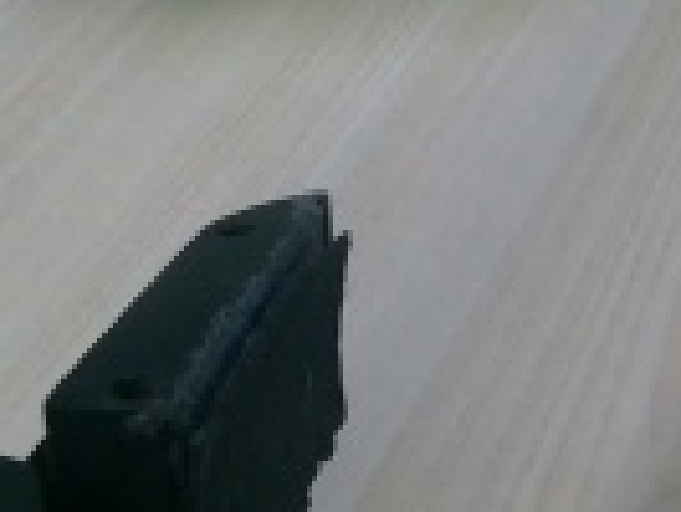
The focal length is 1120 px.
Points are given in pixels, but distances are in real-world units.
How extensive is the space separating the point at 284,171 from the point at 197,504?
0.401 feet

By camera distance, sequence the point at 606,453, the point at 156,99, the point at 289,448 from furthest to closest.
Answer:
the point at 156,99, the point at 606,453, the point at 289,448

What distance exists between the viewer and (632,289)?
0.17 m

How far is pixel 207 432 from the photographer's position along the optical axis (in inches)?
2.86

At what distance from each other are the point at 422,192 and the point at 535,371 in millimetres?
37

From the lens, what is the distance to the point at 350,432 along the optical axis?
0.543ft

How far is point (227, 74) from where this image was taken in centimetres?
20.3

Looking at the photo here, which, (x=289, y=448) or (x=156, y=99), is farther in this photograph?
(x=156, y=99)

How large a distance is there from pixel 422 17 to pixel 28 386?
0.296 feet

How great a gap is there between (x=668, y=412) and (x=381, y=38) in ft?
0.28

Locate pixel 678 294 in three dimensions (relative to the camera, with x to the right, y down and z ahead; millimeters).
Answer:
(53, 6, 169)

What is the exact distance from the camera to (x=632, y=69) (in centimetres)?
19.2

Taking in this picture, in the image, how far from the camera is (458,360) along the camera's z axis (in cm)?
16.8

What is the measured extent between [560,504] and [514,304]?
1.27 inches

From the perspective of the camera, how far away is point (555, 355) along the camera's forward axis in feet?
0.55

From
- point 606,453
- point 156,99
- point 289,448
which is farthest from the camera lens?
point 156,99

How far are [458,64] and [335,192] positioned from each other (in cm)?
3.4

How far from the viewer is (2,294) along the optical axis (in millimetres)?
185

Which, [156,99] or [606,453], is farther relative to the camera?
[156,99]

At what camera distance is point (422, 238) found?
0.18 m

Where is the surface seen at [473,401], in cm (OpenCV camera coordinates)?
(2.0, 2.1, 16.5)

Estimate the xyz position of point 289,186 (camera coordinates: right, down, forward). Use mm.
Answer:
(-8, -11, 189)
